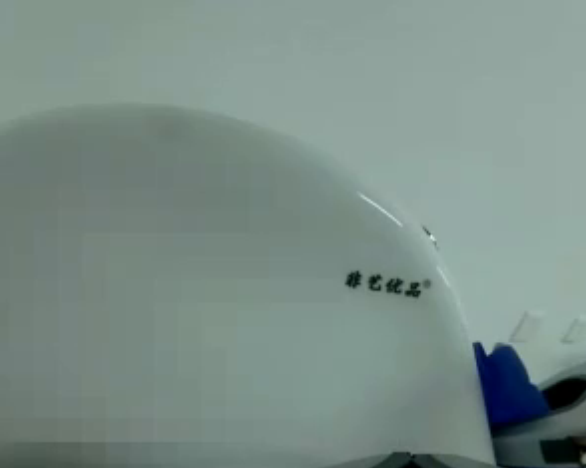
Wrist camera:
Prompt: Looking at this photo, what's the depth of the spot at (441,108), in cm? A rough figure will do. Answer in JSON.
Response: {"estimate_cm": 45}

Prompt: Is the spot at (445,132) farther from the camera than the spot at (535,281)? Answer in JSON.
Response: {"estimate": false}

Prompt: What distance is the spot at (373,168) from the camera at, in cm? A rough figure will do. Answer in JSON.
Response: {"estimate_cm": 48}

Prompt: Between the spot at (563,206) and the spot at (535,281), how far is it, in cm? A rough figure will do. Answer in JSON.
Response: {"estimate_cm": 20}

